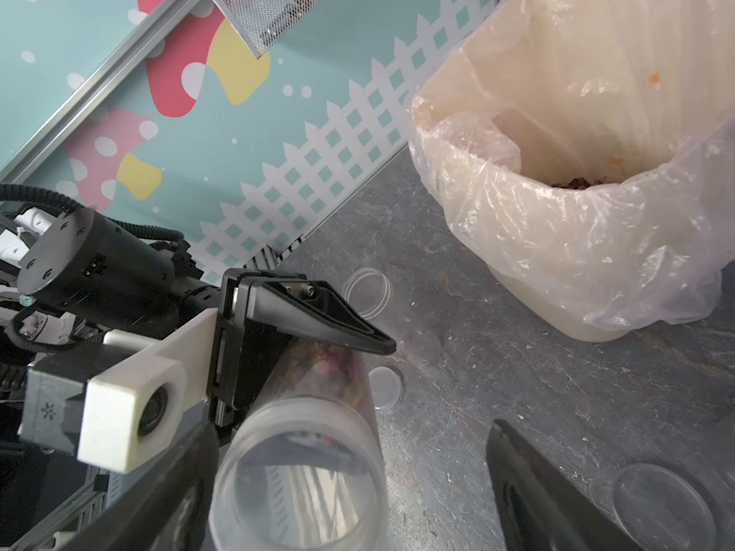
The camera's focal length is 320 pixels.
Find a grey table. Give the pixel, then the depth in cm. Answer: (447, 436), 39.9cm
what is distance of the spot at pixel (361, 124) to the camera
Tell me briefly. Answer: Relative to the camera, the spot at pixel (361, 124) sits at a depth of 71.1cm.
